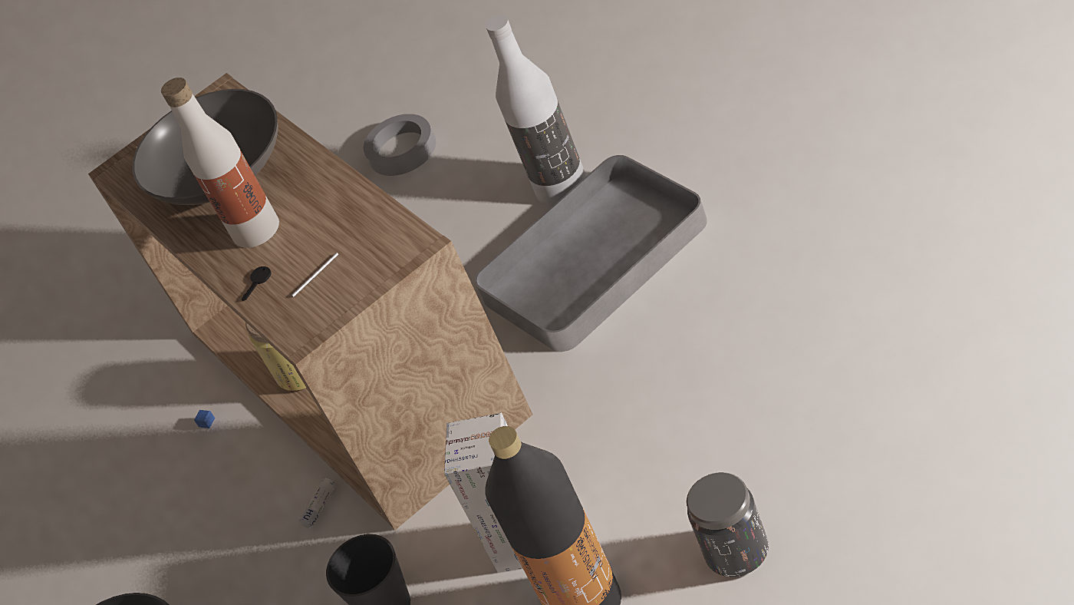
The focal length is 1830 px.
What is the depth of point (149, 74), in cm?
303.7
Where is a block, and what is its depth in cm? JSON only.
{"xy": [204, 418], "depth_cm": 243.5}
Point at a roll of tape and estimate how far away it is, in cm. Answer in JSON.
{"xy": [406, 158], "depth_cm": 266.1}
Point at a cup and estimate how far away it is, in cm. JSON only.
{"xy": [367, 573], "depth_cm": 216.1}
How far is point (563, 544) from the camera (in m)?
1.94
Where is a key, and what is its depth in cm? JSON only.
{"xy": [258, 279], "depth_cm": 211.7}
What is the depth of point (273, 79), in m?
2.93
